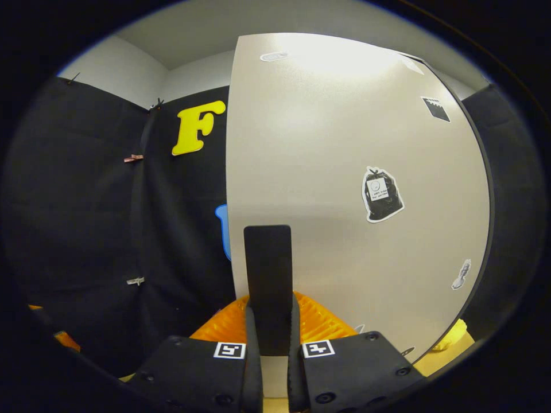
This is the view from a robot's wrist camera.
### Camera-to-point [395, 229] range? Reply in plain English.
15.8 centimetres, roughly.

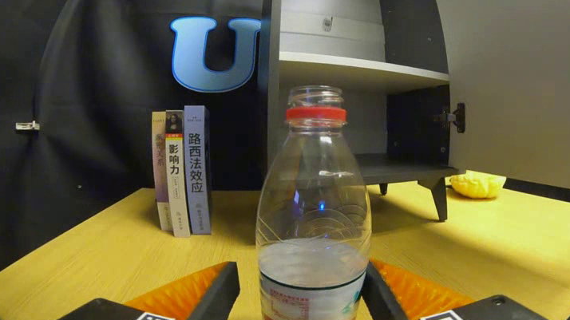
### Camera-to-bottle seen at [312, 235] range? Reply in plain English.
11.1 centimetres, roughly.

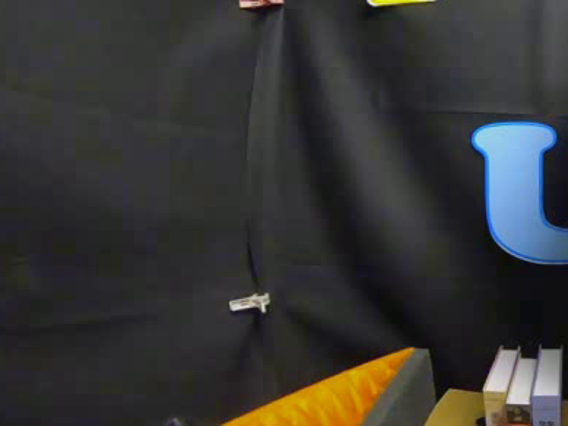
### Camera-to-point [142, 101] range? Reply in plain English.
80.5 centimetres, roughly.

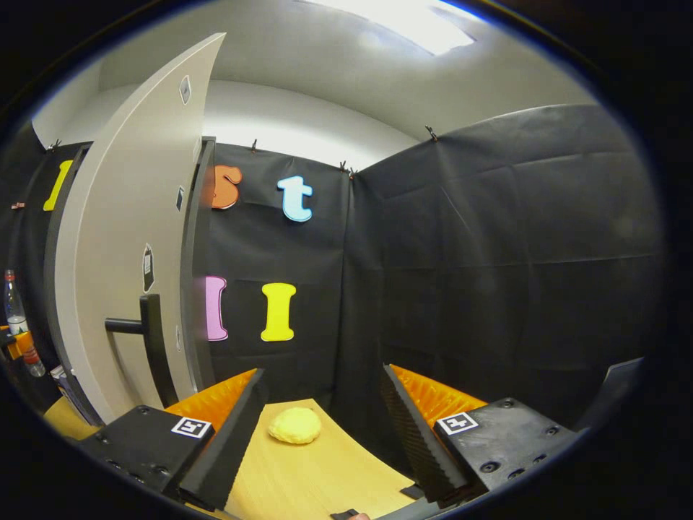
### Camera-to-point [459, 119] range? Reply in plain English.
165.8 centimetres, roughly.

